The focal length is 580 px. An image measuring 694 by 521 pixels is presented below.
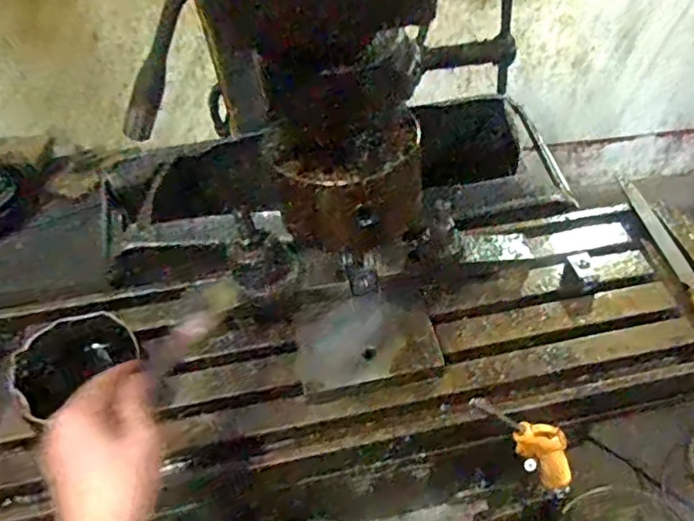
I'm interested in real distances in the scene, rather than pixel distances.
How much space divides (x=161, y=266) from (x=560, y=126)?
60.95 inches

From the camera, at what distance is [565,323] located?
56.8cm

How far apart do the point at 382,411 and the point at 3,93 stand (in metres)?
1.56

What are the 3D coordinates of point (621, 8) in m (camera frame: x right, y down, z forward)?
(0.808, -0.732, 1.655)

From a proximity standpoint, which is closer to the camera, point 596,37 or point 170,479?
point 170,479

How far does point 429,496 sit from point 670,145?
1908 mm

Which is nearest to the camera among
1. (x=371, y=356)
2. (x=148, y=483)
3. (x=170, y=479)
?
(x=148, y=483)

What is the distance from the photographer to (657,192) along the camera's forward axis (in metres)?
2.11

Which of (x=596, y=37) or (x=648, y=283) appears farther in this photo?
(x=596, y=37)

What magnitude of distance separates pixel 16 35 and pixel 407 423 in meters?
1.56

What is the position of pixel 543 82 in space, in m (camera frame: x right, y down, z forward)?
(0.603, -0.539, 1.743)

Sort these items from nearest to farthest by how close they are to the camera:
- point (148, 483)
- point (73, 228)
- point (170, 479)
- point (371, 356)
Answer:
point (148, 483) → point (170, 479) → point (371, 356) → point (73, 228)

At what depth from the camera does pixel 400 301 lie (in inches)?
22.29

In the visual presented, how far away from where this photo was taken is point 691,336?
531mm

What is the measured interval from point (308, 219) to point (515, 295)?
0.23m

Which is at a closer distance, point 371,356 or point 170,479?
point 170,479

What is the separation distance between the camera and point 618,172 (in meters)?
2.03

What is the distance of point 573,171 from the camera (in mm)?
2024

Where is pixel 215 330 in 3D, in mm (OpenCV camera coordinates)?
(-124, 70, 591)

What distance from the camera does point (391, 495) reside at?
0.62 metres

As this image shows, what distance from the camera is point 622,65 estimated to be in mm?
1775

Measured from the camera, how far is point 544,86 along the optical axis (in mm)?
1755

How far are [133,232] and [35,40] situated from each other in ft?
3.82
